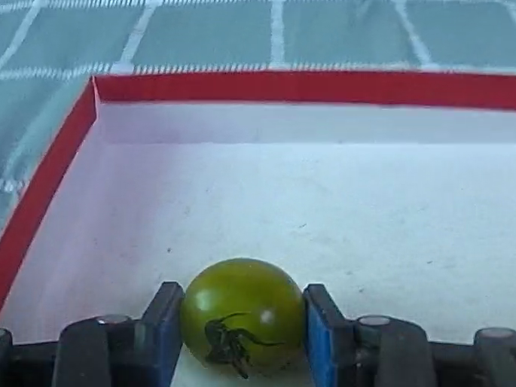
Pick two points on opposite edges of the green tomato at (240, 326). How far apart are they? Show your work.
Actual size ≈ 2.8 cm
Edges: (225, 364), (266, 262)
Apparent size = √((266 - 225)² + (364 - 262)²) = 110 px
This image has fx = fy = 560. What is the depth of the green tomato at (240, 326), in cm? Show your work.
Depth = focal length × actual size / apparent size = 560 × 2.8 / 110 = 14.3 cm
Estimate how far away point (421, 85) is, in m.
0.235
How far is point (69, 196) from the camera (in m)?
0.209
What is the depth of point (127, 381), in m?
0.100
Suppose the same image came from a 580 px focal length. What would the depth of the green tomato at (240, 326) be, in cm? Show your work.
Depth = focal length × actual size / apparent size = 580 × 2.8 / 110 = 14.8 cm
